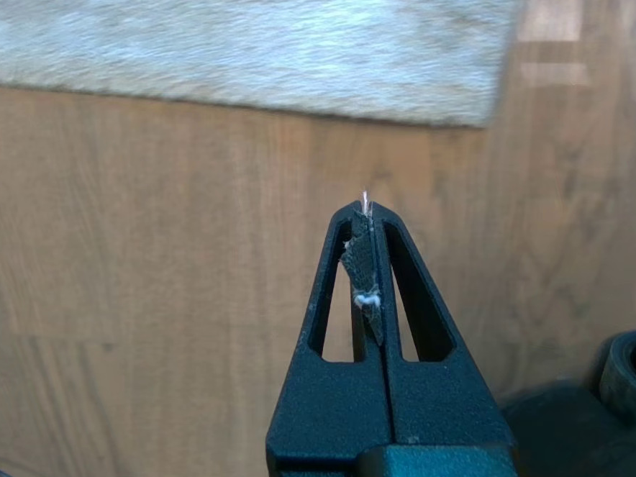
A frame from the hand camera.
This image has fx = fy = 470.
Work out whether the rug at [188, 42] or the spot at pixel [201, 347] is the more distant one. The spot at pixel [201, 347].
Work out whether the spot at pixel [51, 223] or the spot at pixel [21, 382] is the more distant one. The spot at pixel [21, 382].
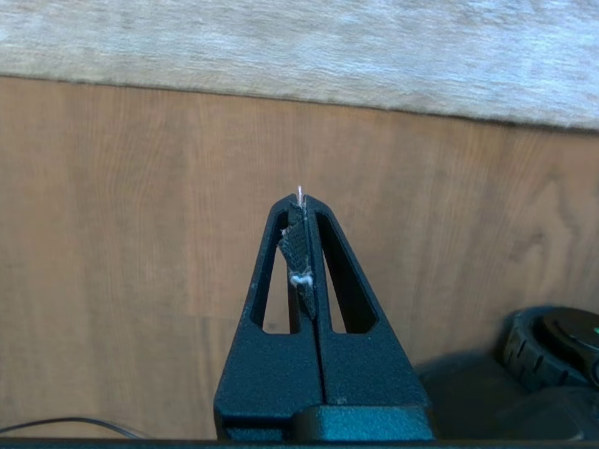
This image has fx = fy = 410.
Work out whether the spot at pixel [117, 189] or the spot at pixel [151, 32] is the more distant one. The spot at pixel [117, 189].
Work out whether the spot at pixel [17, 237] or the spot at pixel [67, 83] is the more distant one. The spot at pixel [17, 237].
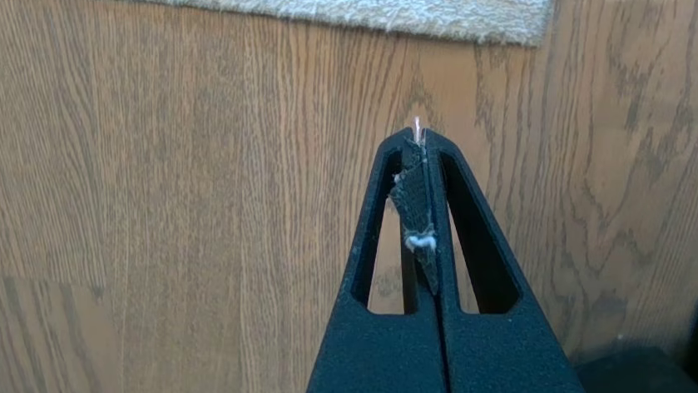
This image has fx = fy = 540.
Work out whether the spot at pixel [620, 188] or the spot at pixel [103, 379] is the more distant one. The spot at pixel [103, 379].
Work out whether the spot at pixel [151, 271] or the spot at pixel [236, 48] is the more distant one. The spot at pixel [151, 271].
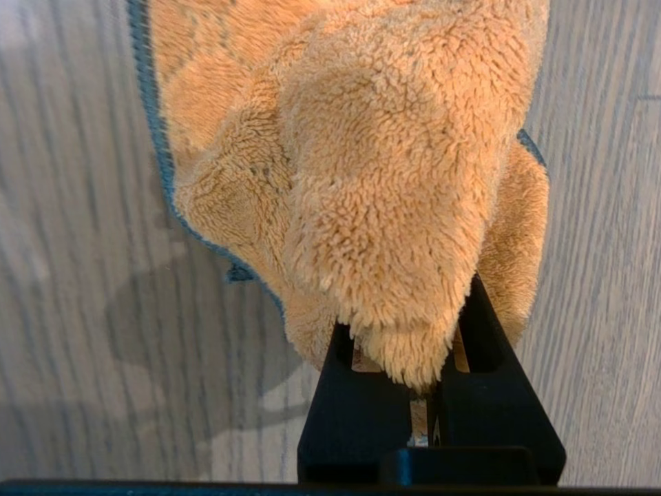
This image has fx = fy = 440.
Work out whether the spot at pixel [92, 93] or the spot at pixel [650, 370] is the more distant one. The spot at pixel [650, 370].
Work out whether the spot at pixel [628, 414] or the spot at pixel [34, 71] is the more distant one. The spot at pixel [628, 414].
